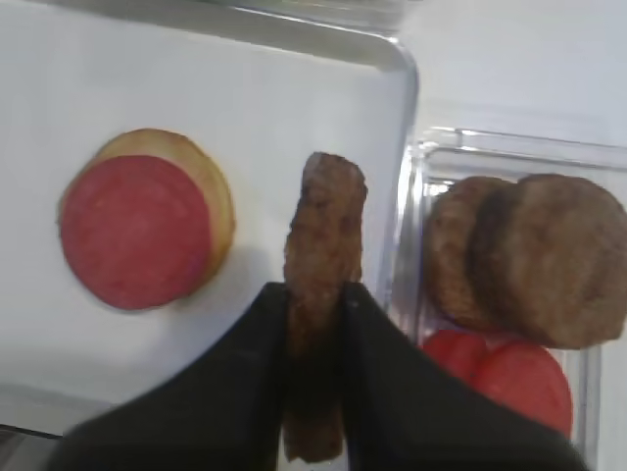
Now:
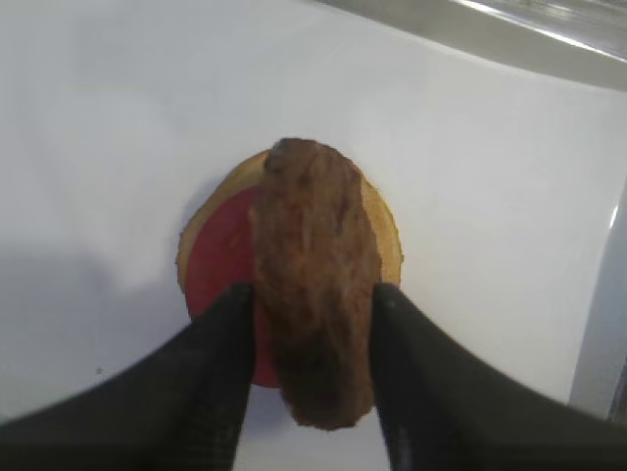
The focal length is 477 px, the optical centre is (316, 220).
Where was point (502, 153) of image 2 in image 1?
[304, 116]
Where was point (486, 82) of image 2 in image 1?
[285, 67]
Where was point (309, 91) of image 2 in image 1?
[153, 89]
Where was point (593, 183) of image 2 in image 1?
[374, 129]
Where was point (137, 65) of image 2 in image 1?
[21, 87]
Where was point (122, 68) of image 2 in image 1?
[10, 90]
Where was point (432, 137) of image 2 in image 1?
[250, 111]
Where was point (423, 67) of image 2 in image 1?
[237, 61]
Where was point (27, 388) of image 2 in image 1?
out of view
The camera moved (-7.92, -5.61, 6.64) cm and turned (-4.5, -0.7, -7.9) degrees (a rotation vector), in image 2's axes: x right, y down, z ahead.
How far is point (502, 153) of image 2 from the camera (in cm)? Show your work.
Match in image 1: (304, 116)
Lens distortion: small
Corrected for the turn = (304, 116) rotated by (4.5, 0.7, 7.9) degrees = (327, 76)
Disparity in x = 327 - 502 = -175 px
Pixels from centre = 327 - 316 = 11 px
Depth = (focal length × move right - pixels from centre × move ahead) / disparity = (477 × (-7.92) - 11 × 6.64) / (-175) = (-3777.84 - 73.04) / (-175) = -3850.88 / (-175) = 22.0 cm
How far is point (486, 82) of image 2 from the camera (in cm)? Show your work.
Match in image 1: (285, 67)
Lens distortion: small
Corrected for the turn = (285, 67) rotated by (4.5, 0.7, 7.9) degrees = (315, 22)
Disparity in x = 315 - 486 = -171 px
Pixels from centre = 315 - 316 = -1 px
Depth = (focal length × move right - pixels from centre × move ahead) / disparity = (477 × (-7.92) - (-1) × 6.64) / (-171) = (-3777.84 - (-6.64)) / (-171) = -3771.2 / (-171) = 22.1 cm
